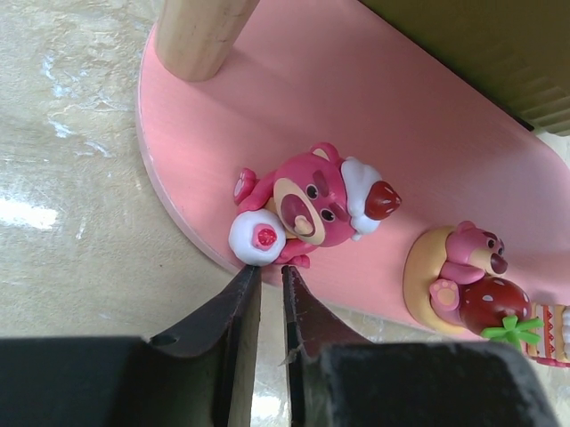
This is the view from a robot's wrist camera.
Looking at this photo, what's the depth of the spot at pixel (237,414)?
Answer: About 8.4 cm
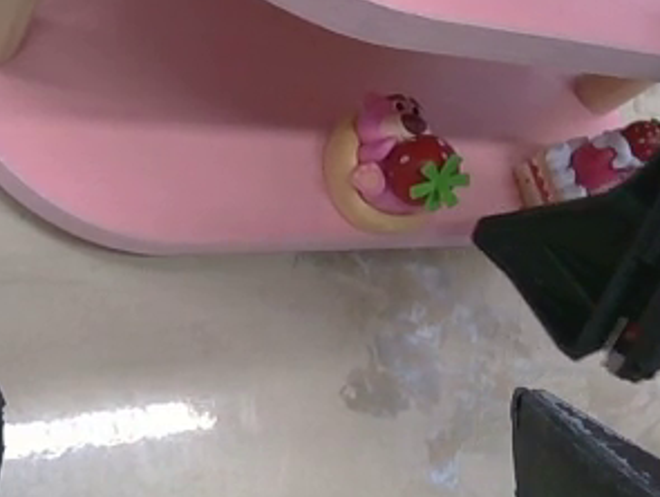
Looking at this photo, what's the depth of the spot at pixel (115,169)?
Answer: About 34.7 cm
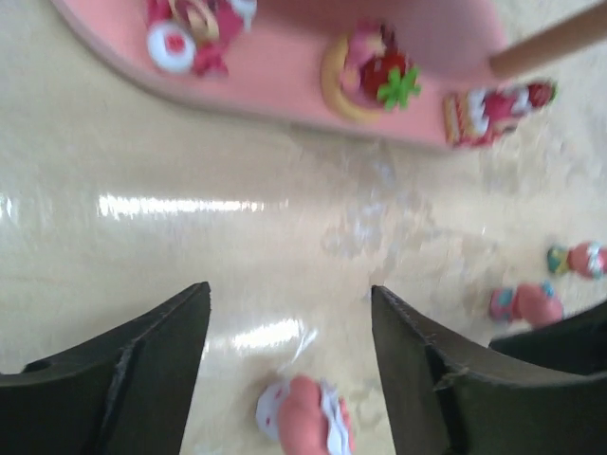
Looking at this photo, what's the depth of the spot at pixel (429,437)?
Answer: About 7.7 cm
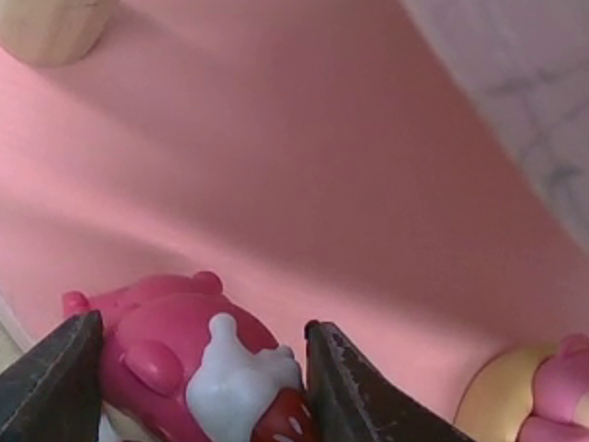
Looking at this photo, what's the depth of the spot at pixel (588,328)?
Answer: About 25.1 cm
